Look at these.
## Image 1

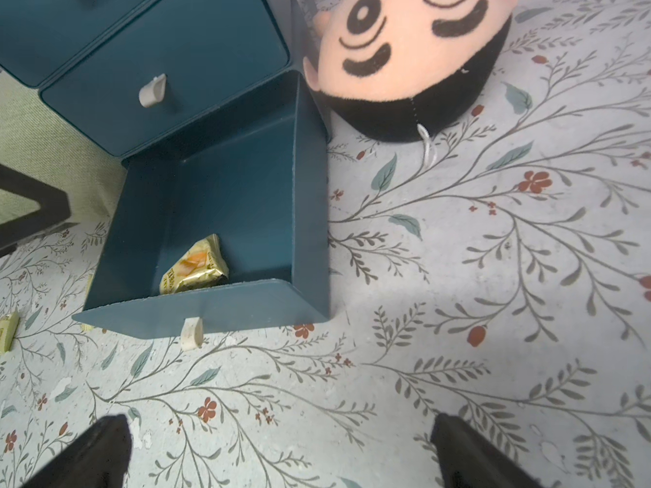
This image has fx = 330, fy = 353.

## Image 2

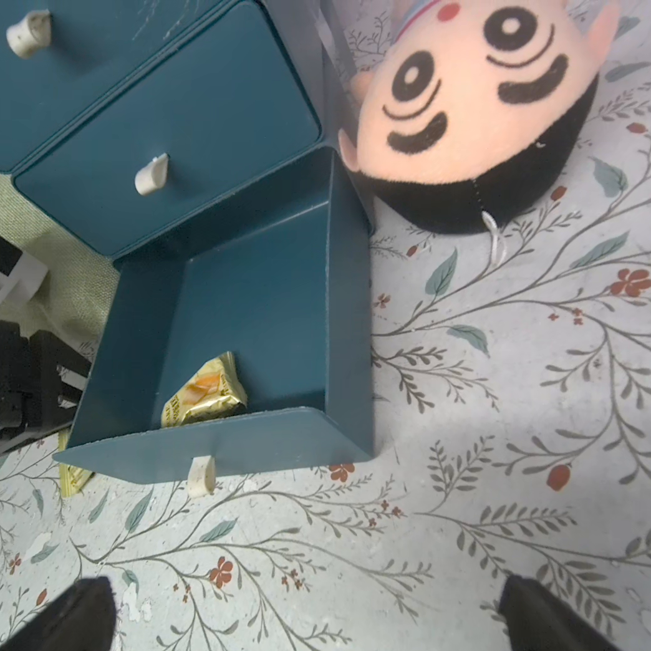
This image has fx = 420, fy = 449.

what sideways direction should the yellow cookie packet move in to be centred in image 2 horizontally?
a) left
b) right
b
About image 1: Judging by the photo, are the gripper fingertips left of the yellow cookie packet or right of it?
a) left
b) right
b
